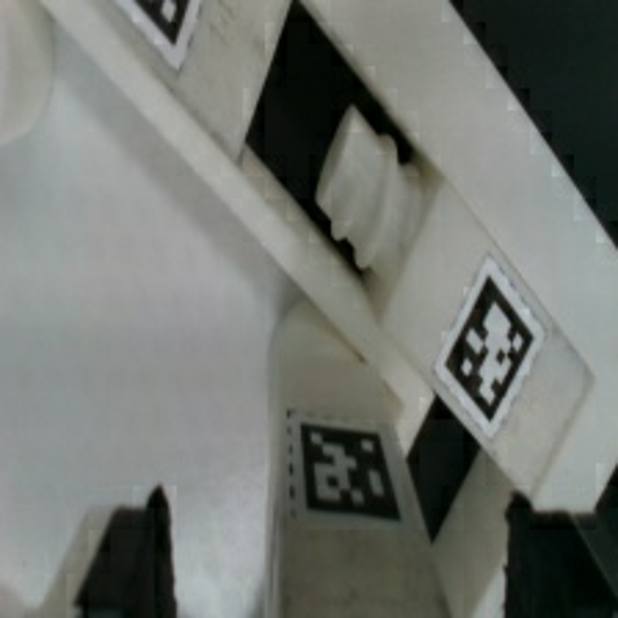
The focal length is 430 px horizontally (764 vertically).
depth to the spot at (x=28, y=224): 13.9 cm.
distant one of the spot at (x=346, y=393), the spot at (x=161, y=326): The spot at (x=161, y=326).
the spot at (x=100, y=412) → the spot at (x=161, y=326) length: 2.9 cm.
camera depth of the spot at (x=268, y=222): 11.8 cm.
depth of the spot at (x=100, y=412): 15.3 cm.
